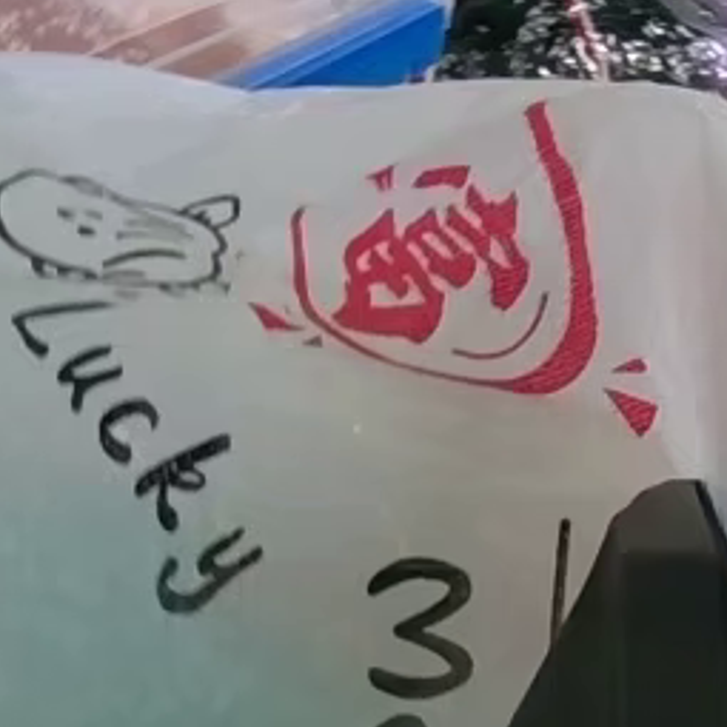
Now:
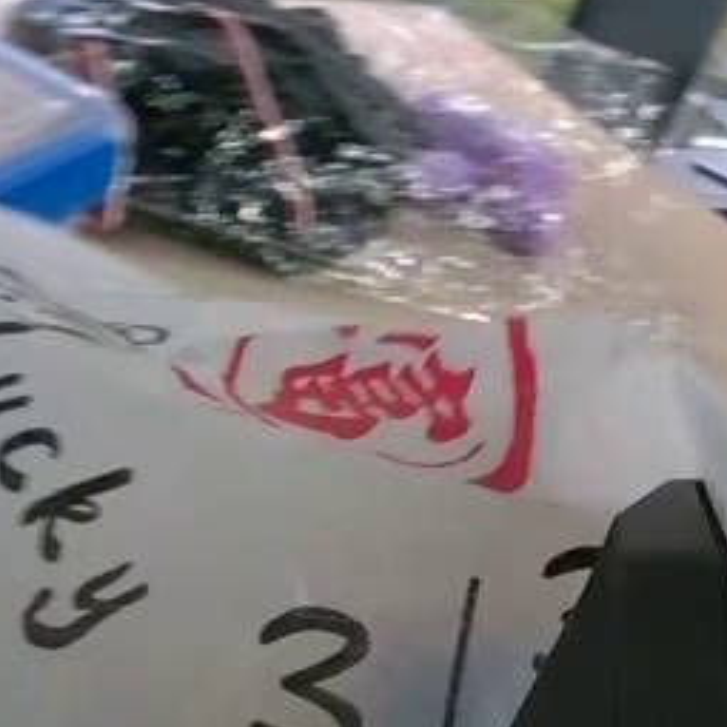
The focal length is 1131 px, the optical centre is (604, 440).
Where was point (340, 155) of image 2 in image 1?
[645, 32]
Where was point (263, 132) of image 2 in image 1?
[572, 9]
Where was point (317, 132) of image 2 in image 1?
[624, 8]
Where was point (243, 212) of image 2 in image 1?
hidden
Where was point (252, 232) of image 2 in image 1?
hidden
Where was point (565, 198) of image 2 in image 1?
out of view
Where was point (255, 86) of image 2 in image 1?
out of view
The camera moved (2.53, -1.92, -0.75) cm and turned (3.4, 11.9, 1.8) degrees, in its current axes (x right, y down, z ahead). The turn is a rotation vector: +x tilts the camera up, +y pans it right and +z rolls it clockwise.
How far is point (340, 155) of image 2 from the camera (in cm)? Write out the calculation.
Match in image 1: (645, 32)
Lens distortion: small
Corrected for the turn = (645, 32) rotated by (-3.4, -11.9, -1.8) degrees = (398, 104)
Parallax in x = 398 - 340 = 58 px
Pixels from centre = 398 - 604 = -206 px
Depth = (focal length · move right - pixels from centre · move ahead) / parallax = (1131 · 2.53 - (-206) · (-0.75)) / 58 = (2861.43 - 154.5) / 58 = 2706.93 / 58 = 46.7 cm
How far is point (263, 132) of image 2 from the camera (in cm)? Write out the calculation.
Match in image 1: (572, 9)
Lens distortion: small
Corrected for the turn = (572, 9) rotated by (-3.4, -11.9, -1.8) degrees = (322, 78)
Parallax in x = 322 - 263 = 59 px
Pixels from centre = 322 - 604 = -282 px
Depth = (focal length · move right - pixels from centre · move ahead) / parallax = (1131 · 2.53 - (-282) · (-0.75)) / 59 = (2861.43 - 211.5) / 59 = 2649.93 / 59 = 44.9 cm
